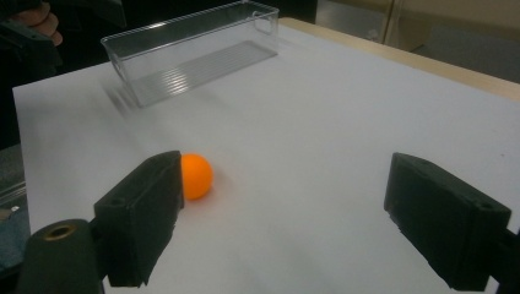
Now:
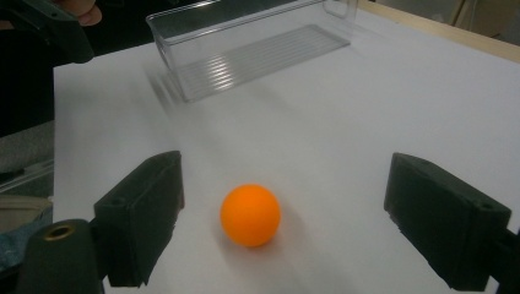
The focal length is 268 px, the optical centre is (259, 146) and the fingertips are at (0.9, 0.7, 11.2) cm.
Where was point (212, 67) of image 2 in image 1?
[162, 79]
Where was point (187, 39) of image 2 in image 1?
[137, 55]
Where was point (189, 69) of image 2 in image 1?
[142, 81]
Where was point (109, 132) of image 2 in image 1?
[73, 137]
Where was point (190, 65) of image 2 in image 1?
[142, 78]
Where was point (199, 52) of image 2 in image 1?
[149, 66]
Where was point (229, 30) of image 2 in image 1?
[173, 46]
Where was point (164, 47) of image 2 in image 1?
[119, 62]
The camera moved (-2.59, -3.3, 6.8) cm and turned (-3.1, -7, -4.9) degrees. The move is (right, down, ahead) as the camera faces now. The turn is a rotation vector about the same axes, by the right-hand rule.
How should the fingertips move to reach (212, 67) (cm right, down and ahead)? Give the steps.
In image 1: (162, 79)
Lens distortion: small
With the camera's turn undone = (162, 79) rotated by (3.1, 7, 4.9) degrees = (203, 59)
Parallax in x = 203 - 212 = -9 px, too small to triangulate
Depth: about 30.1 cm
Right of the camera = (x - centre x) * depth / focal length = (212 - 259) * 30.1 / 268 = -5.3 cm
Down from the camera = (y - centre y) * depth / focal length = (67 - 146) * 30.1 / 268 = -8.9 cm
From the fingertips = (right, down, depth) - fingertips = (-5.3, -8.9, 30.1) - (0.9, 0.7, 11.2) = (-6.2, -9.6, 18.9) cm
If I closed now, would that point be between the fingertips? no
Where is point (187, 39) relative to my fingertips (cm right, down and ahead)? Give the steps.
In image 1: (137, 55)
Lens distortion: small
With the camera's turn undone = (137, 55) rotated by (3.1, 7, 4.9) degrees = (181, 34)
Parallax in x = 181 - 187 = -6 px, too small to triangulate
Depth: about 26.6 cm
Right of the camera = (x - centre x) * depth / focal length = (187 - 259) * 26.6 / 268 = -7.1 cm
Down from the camera = (y - centre y) * depth / focal length = (39 - 146) * 26.6 / 268 = -10.6 cm
From the fingertips = (right, down, depth) - fingertips = (-7.1, -10.6, 26.6) - (0.9, 0.7, 11.2) = (-8.0, -11.3, 15.4) cm
If I closed now, would that point be between the fingertips? no
